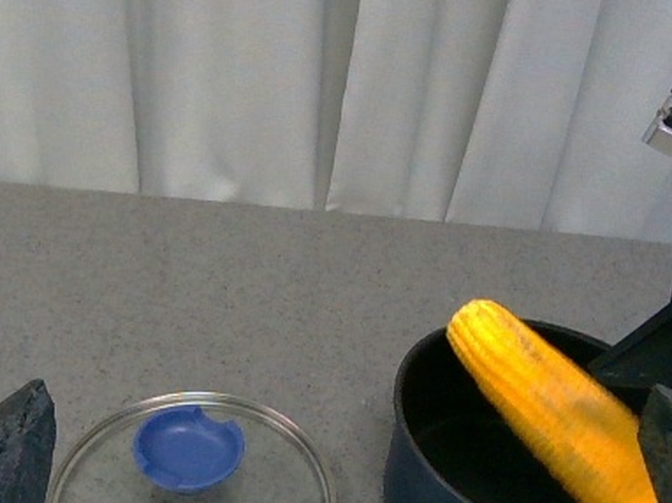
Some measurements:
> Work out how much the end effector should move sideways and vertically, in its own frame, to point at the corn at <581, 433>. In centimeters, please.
Shift 13.7 centimeters right and 16.6 centimeters down.
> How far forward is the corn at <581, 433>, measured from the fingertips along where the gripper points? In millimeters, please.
Looks like 175 millimeters.
